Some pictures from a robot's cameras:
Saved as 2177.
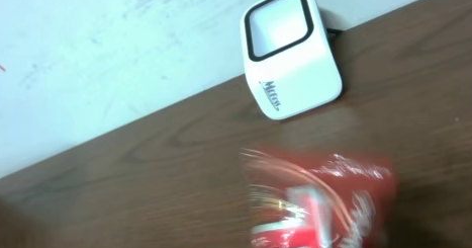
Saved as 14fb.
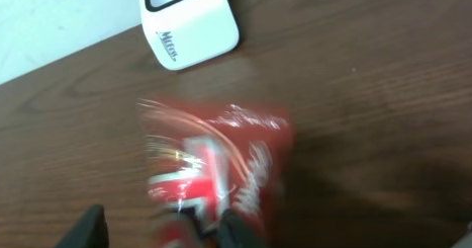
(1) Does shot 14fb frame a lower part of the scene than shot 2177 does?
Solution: Yes
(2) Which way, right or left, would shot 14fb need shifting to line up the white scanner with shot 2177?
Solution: Right
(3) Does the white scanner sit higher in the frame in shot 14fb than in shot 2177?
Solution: Yes
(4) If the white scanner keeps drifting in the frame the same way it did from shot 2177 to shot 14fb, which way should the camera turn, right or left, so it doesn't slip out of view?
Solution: Left
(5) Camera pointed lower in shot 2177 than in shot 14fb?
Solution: No
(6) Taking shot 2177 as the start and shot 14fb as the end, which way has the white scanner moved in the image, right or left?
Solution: Left
